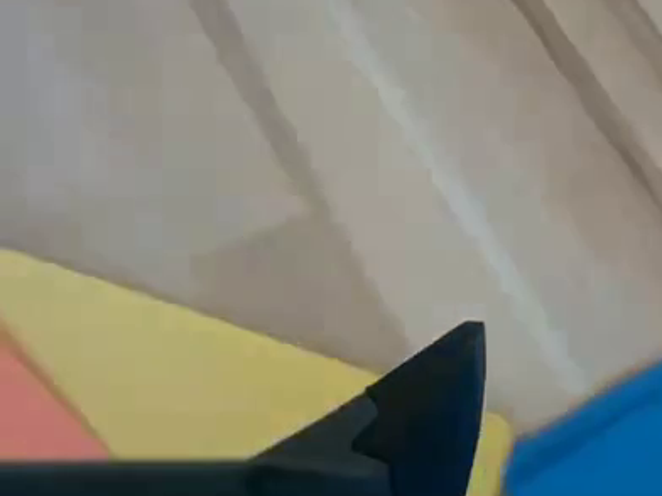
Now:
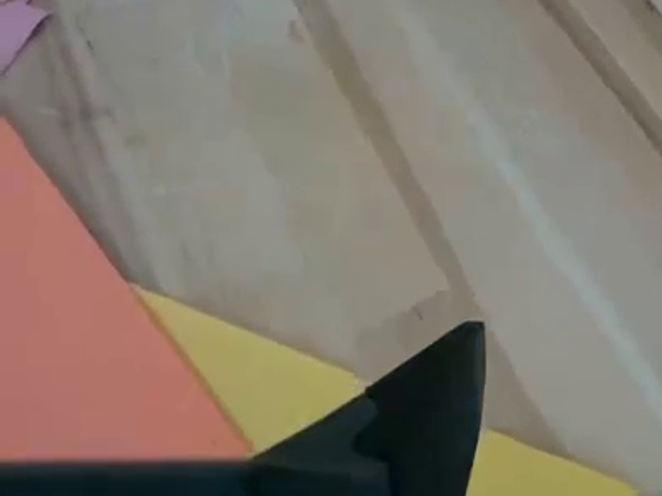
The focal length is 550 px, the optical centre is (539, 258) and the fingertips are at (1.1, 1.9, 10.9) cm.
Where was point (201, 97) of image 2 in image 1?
out of view
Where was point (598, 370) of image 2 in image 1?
[473, 296]
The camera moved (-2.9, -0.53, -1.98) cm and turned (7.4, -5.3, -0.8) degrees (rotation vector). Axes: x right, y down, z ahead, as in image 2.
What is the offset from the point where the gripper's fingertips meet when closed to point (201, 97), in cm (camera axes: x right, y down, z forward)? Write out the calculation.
In image 1: out of view, so can't triangulate
Estimated depth ≈ 23.9 cm
Right of the camera ≈ -14.9 cm
Down from the camera ≈ -7.1 cm
From the fingertips = (right, down, depth) − fingertips = (-14.9, -7.1, 23.9) − (1.1, 1.9, 10.9) = (-16.0, -9.0, 13.0) cm
Is that point where the fingertips would close? no
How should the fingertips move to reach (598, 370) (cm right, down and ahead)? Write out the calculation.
In image 1: (473, 296)
Lens distortion: small
Corrected for the turn = (473, 296) rotated by (-7.4, 5.3, 0.8) degrees = (523, 367)
Parallax in x = 523 − 598 = -75 px
Pixels from centre = 523 − 539 = -16 px
Depth = (focal length × move right − pixels from centre × move ahead) / parallax = (550 × (-2.9) − (-16) × (-1.98)) / (-75) = (-1595 − 31.68) / (-75) = -1626.68 / (-75) = 21.7 cm
Right of the camera = (x − centre x) × depth / focal length = (598 − 539) × 21.7 / 550 = 2.3 cm
Down from the camera = (y − centre y) × depth / focal length = (370 − 258) × 21.7 / 550 = 4.4 cm
From the fingertips = (right, down, depth) − fingertips = (2.3, 4.4, 21.7) − (1.1, 1.9, 10.9) = (1.2, 2.5, 10.8) cm
Is that point where the fingertips would close? no
